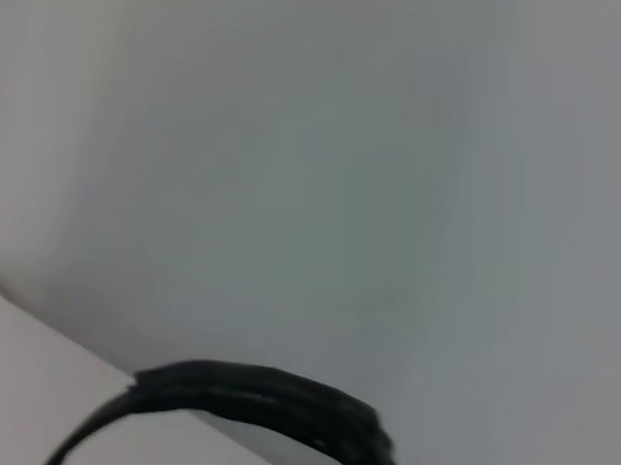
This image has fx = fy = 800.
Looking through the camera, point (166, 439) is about 44.2 cm away.
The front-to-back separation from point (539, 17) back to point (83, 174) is 18.9 cm.
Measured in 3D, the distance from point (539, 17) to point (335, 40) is 11.5 cm.
